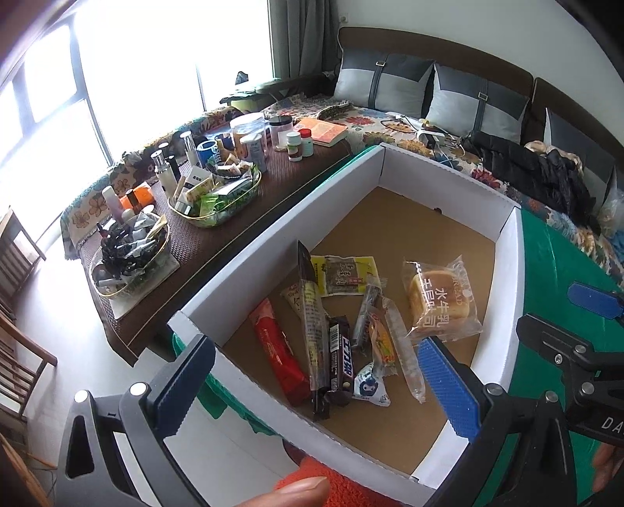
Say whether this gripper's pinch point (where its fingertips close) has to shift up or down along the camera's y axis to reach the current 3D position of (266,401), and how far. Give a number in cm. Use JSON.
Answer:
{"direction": "down", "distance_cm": 6.7}

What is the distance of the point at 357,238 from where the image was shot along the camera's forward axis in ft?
1.322

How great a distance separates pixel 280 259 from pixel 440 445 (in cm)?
30.7

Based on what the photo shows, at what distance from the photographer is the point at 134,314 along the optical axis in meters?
0.406

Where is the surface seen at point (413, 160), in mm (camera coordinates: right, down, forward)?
(195, -215, 410)

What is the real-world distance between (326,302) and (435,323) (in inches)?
5.80

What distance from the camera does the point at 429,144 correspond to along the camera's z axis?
0.798 metres

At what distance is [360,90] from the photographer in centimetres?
108.4

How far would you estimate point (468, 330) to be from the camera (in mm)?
258

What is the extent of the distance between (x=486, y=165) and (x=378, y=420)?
1006mm

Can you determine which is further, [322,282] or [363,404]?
[322,282]

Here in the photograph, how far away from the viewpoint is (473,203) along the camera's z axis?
383mm

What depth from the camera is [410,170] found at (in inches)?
16.90

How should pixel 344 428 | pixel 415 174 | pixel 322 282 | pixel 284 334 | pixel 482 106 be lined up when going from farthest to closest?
pixel 482 106, pixel 415 174, pixel 322 282, pixel 284 334, pixel 344 428

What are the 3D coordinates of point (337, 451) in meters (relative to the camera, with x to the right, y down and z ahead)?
(0.017, 0.133, 0.139)

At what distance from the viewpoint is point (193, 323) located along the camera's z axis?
209mm

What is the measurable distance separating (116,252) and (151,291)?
12.2 centimetres

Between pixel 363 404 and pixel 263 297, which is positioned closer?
pixel 363 404

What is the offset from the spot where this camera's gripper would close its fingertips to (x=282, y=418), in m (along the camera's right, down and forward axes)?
(-0.024, 0.078, 0.025)

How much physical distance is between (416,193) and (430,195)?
3.2cm

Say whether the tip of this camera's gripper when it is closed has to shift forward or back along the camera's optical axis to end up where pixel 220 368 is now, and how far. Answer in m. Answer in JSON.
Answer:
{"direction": "forward", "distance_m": 0.049}

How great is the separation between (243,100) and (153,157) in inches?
36.92

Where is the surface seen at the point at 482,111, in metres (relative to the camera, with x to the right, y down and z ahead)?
(0.844, -0.794, 0.789)

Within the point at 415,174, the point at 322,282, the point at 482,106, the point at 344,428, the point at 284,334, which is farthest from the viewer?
the point at 482,106

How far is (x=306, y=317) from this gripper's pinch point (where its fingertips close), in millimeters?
138

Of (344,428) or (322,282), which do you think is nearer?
(344,428)

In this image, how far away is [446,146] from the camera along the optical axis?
0.838 meters
